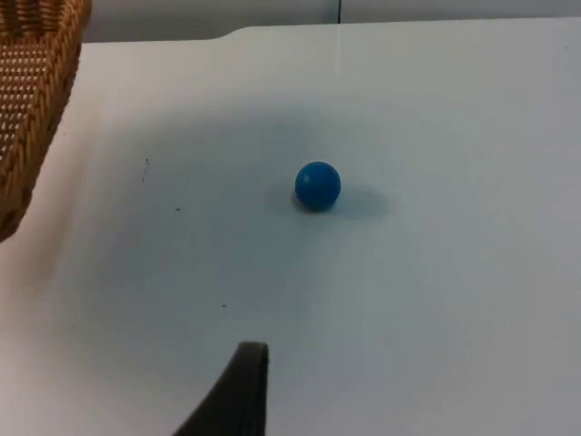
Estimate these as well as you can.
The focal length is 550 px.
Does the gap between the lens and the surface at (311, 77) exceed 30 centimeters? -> yes
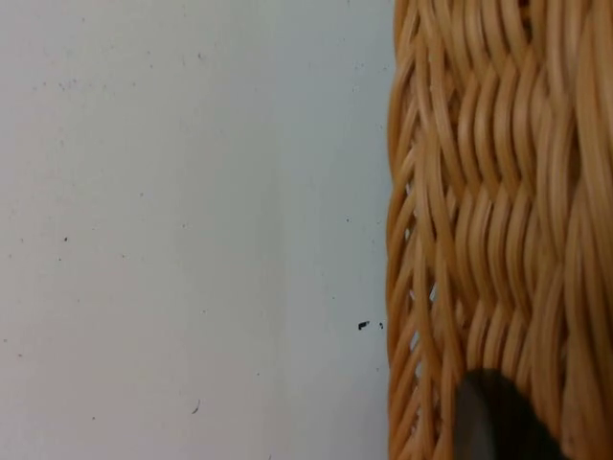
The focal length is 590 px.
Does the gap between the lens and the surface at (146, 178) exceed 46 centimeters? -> no
